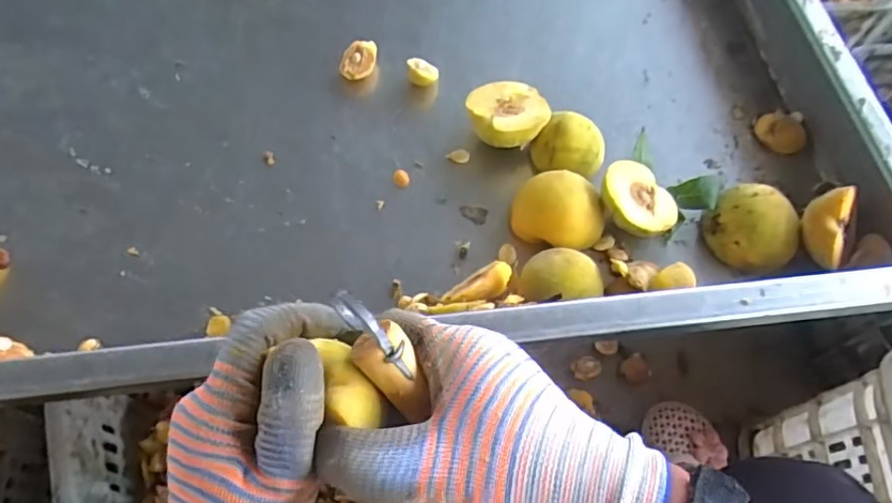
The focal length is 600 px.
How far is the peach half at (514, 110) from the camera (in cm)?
45.4
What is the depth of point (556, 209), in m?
0.40
